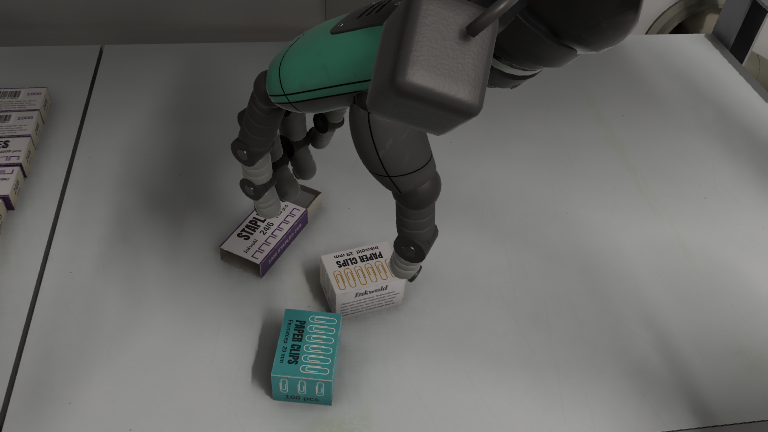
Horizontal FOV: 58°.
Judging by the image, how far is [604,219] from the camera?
0.592m

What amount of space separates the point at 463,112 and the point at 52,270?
17.85 inches

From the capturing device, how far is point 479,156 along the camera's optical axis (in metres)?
0.643

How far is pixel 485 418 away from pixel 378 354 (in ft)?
0.275

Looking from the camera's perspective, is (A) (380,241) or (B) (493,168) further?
(B) (493,168)

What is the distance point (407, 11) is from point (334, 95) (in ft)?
0.435

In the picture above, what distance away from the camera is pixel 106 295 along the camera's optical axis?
0.500m

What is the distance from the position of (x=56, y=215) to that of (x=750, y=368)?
0.541 metres

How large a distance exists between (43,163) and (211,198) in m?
0.154

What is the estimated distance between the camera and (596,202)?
1.993 ft

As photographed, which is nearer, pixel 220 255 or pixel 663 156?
pixel 220 255

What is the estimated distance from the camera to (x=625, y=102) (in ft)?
2.375

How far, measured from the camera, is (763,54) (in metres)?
0.957

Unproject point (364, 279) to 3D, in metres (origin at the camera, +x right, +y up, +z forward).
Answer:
(-0.014, -0.045, 0.487)

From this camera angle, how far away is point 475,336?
1.624 feet

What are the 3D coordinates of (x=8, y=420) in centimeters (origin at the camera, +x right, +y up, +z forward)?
(-23.2, -12.6, 42.6)

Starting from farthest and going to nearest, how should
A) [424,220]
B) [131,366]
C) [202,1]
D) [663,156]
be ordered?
[202,1], [663,156], [131,366], [424,220]

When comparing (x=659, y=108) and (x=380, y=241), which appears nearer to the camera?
(x=380, y=241)

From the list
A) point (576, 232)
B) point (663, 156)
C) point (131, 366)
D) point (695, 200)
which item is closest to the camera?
point (131, 366)

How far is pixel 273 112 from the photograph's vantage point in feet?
1.025

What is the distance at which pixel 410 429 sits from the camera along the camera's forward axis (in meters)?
0.439

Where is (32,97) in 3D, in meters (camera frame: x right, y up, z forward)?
(-0.325, 0.110, 0.639)

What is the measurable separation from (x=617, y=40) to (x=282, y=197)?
0.210m
